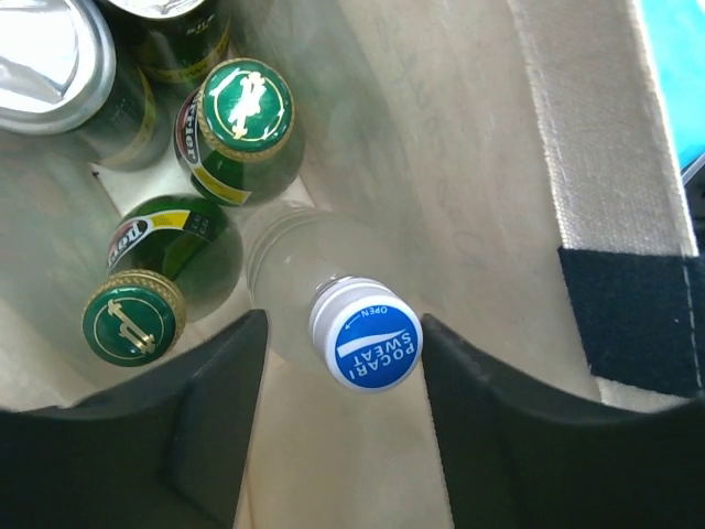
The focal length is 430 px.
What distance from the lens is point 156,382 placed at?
3.33 inches

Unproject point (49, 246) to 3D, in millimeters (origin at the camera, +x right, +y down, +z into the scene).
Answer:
(-135, -10, 195)

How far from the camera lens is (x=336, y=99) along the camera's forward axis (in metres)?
0.192

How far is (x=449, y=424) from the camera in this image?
0.324 feet

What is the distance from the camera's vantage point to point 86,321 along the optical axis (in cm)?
12.1

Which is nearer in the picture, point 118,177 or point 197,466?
point 197,466

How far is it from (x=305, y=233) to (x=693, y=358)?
12.1cm

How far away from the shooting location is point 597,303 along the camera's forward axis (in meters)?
0.106

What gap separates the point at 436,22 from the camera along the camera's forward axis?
11.1cm

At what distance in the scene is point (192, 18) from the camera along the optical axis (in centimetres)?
15.3

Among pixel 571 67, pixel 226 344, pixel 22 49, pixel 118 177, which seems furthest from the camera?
pixel 118 177

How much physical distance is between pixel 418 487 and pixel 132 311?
11.2 cm

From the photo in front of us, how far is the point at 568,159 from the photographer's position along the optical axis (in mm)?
95

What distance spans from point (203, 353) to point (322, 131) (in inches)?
6.19

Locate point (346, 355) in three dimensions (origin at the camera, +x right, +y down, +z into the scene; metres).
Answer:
(0.001, 0.024, 0.119)

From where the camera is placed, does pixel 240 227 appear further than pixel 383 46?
Yes

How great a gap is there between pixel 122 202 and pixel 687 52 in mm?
443
